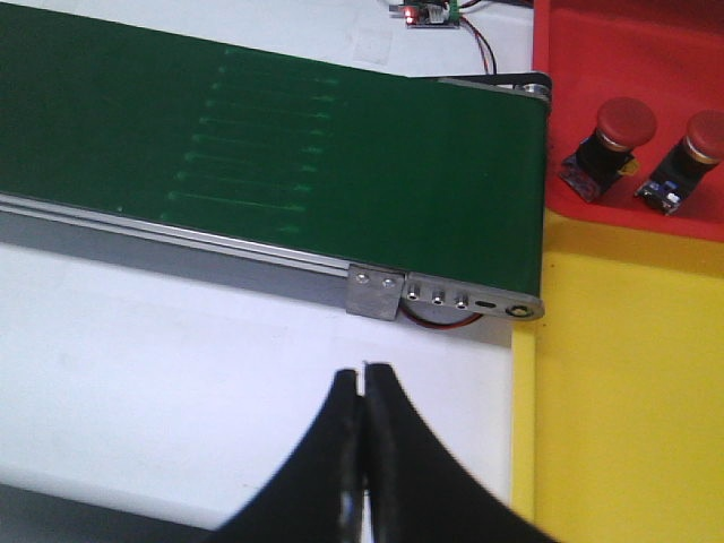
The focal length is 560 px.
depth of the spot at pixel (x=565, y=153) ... 17.6 inches.
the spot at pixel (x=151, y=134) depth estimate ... 13.8 inches.
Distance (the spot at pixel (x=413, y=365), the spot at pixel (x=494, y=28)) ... 13.0 inches.
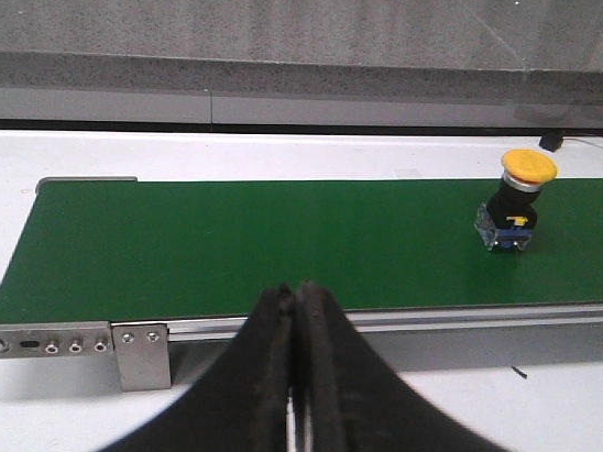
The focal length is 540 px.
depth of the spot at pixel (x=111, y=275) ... 14.6 inches.
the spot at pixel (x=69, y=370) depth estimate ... 15.4 inches.
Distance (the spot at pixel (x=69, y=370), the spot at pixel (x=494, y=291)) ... 12.1 inches.
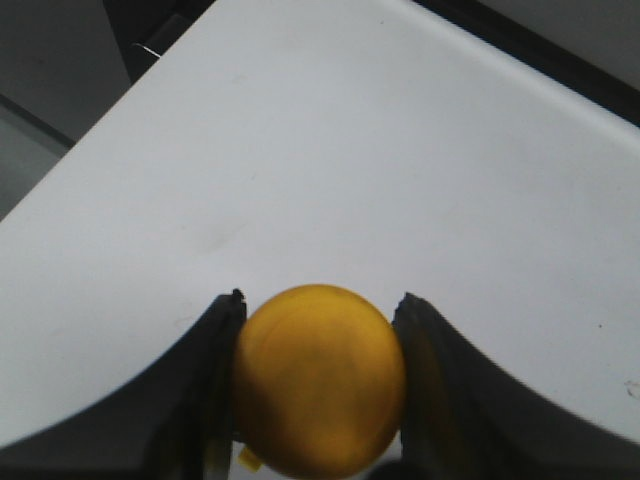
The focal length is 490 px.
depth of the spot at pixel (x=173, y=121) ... 8.0 inches.
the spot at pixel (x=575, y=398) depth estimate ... 7.2 inches.
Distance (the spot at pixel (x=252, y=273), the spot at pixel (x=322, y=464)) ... 3.8 inches.
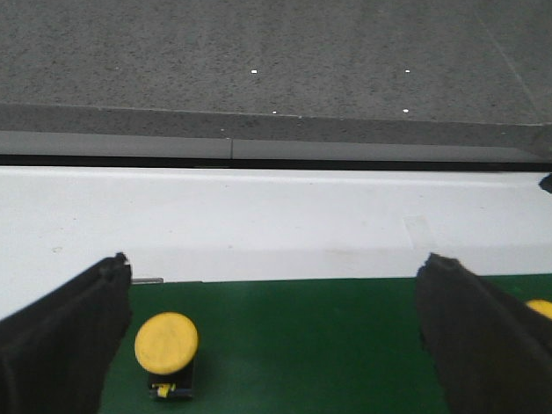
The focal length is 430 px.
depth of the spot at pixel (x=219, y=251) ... 18.6 inches.
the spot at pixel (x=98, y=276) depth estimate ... 3.7 inches.
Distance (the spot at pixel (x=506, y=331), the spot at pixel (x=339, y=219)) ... 17.5 inches.
